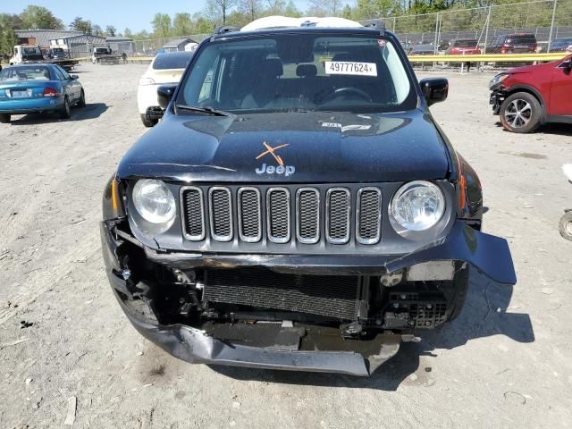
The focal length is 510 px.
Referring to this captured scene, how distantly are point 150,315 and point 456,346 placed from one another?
1922 mm

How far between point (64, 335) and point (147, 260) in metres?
1.17

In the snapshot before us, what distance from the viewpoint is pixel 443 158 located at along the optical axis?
8.42ft

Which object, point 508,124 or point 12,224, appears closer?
point 12,224

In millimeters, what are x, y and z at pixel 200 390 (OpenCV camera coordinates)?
(-488, 1003, 2908)

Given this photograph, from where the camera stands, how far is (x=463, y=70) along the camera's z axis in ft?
86.1

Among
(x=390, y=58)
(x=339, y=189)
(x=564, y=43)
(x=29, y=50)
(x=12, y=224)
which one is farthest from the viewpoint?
(x=29, y=50)

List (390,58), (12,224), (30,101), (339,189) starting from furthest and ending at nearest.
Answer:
(30,101) > (12,224) > (390,58) > (339,189)

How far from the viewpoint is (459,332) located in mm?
3402

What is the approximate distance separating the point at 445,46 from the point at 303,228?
2924 centimetres

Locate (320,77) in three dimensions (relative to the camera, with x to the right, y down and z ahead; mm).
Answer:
(255, -1018, 3779)

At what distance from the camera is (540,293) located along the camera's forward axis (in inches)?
154

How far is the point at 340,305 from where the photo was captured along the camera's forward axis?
2615 mm

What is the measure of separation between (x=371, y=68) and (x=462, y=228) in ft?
5.91

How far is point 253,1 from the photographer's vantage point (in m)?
62.5

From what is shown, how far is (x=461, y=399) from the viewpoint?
9.16 ft

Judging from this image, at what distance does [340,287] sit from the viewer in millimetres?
2582

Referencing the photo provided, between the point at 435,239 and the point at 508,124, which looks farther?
the point at 508,124

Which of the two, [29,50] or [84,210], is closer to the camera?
[84,210]

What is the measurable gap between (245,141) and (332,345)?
118 cm

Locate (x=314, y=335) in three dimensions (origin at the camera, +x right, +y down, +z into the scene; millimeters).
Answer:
(151, 651, 2738)

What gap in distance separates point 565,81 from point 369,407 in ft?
28.6

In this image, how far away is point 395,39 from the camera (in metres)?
4.12
